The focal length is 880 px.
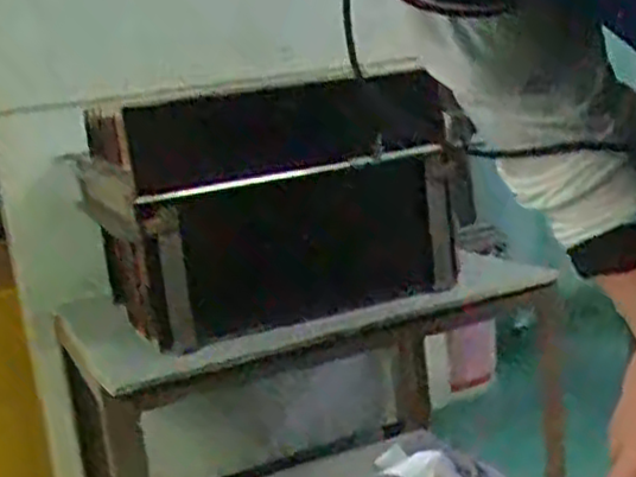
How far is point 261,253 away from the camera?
117.5 centimetres

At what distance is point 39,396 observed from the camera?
1402 millimetres

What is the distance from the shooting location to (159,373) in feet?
3.544

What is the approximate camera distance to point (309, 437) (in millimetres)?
1872

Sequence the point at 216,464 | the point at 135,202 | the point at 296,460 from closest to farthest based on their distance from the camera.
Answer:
the point at 135,202 → the point at 216,464 → the point at 296,460

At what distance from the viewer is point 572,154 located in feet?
1.684

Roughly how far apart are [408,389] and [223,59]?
3.254ft

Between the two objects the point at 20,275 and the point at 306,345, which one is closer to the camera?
the point at 306,345

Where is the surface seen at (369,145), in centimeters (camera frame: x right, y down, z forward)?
(6.4, -11.5, 108.5)

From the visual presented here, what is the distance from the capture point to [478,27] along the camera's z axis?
17.89 inches

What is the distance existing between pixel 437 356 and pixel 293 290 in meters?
0.586

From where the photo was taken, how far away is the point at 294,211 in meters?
1.208

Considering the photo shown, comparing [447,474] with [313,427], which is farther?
[313,427]

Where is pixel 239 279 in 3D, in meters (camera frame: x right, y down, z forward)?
(-0.102, 0.053, 1.141)

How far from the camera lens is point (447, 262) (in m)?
1.190

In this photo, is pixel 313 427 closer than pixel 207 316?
No

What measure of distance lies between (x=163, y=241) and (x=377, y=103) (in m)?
0.314

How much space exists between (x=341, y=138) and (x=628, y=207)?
57.1cm

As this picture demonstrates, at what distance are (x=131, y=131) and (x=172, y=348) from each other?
0.907 feet

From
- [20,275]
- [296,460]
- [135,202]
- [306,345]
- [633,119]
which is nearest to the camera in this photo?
[633,119]

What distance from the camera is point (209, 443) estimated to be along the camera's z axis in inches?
64.52

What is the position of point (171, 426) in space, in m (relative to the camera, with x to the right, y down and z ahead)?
(-0.252, 0.324, 1.519)

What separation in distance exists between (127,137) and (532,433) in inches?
32.49
